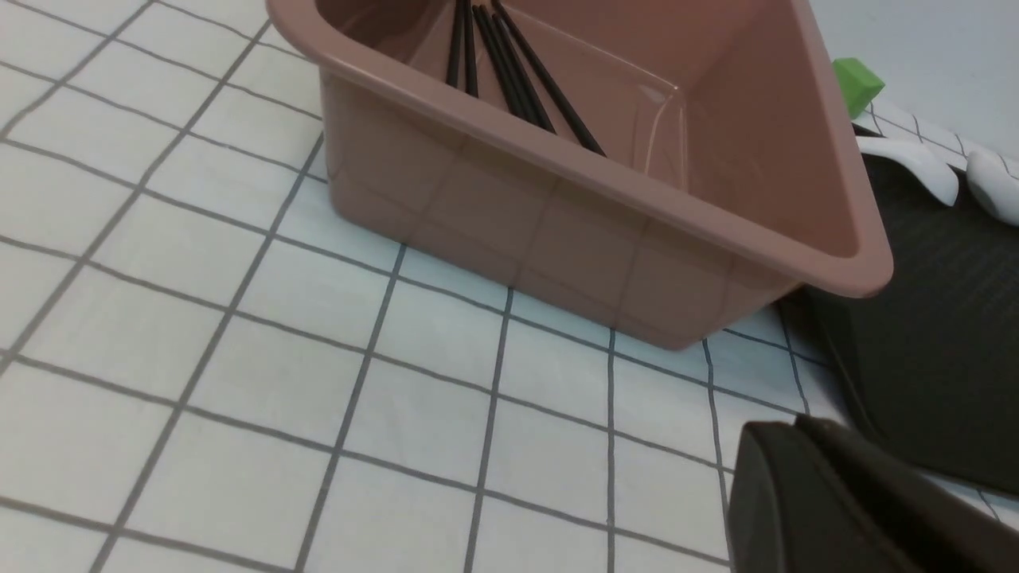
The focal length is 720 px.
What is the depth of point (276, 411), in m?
0.227
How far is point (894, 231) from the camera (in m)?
0.457
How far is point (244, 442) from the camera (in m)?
0.217
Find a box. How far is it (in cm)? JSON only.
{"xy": [558, 198], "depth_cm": 24.6}
